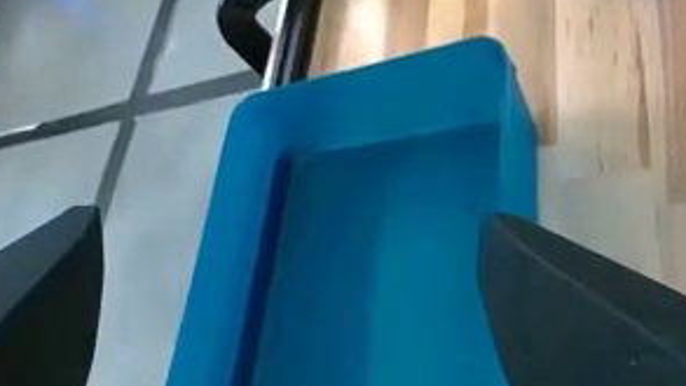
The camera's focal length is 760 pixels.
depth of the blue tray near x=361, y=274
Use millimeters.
From where the picture was taken, the blue tray near x=361, y=274 is about 478 mm away.
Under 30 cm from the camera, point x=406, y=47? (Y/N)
N
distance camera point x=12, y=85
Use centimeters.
The distance from the camera to point x=12, y=85 is 288.7 cm.
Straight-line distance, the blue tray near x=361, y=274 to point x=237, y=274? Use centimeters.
The straight-line distance between the blue tray near x=361, y=274 and point x=237, y=274 is 7.8 cm.
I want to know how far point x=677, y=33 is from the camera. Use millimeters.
From the lens, point x=677, y=33 is about 438 mm away.
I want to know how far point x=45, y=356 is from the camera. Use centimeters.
Point x=45, y=356 is at a depth of 7.9 cm.
